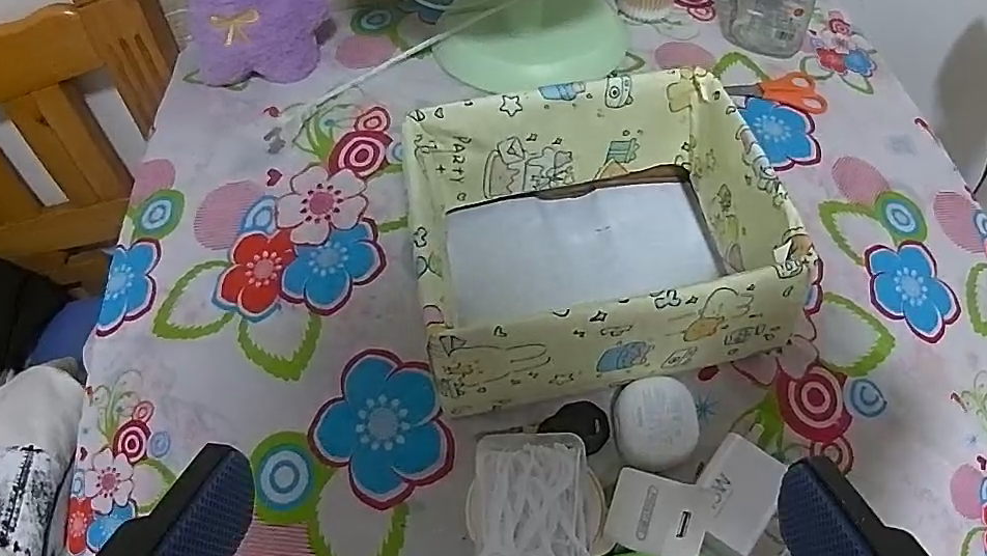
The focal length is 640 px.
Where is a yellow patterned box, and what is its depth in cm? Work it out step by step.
Location: (485, 149)
Edge pixels: (581, 83), (635, 378)
Span in pixels = √((635 − 581)² + (378 − 83)²) = 300 px
True span ≈ 17.4 cm
Distance from the camera = focal length × true span / span in pixels = 640 × 17.4 / 300 = 37.1 cm
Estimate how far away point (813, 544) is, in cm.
9.2
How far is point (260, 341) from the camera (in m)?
0.383
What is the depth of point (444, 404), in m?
0.333
